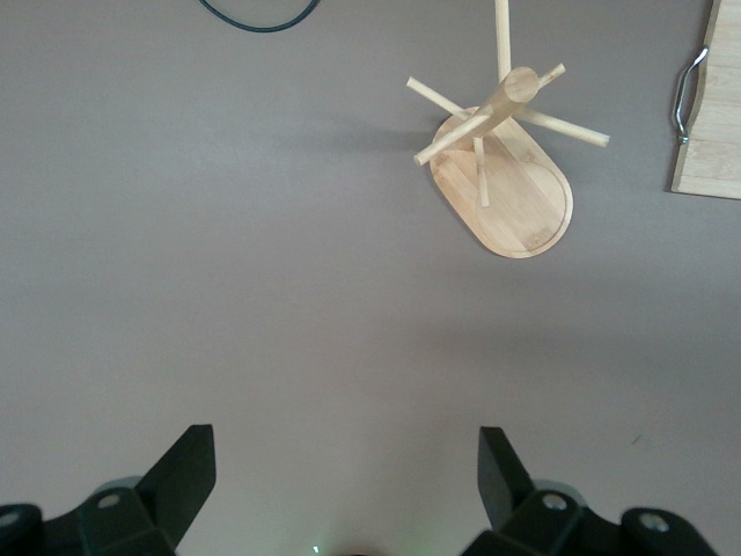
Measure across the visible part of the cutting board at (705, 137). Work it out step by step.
Real span ≈ 19.7 cm
Endpoints: (705, 35), (705, 195)
Span in the image = 195 − 35 = 160 px
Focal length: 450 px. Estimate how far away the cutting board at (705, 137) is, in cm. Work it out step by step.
Depth = focal length × real span ÷ span in the image = 450 × 19.7 ÷ 160 = 55.4 cm
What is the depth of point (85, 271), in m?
0.648
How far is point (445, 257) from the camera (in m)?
0.624
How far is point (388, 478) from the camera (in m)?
0.684
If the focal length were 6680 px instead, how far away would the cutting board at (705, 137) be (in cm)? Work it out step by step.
Depth = focal length × real span ÷ span in the image = 6680 × 19.7 ÷ 160 = 822.5 cm
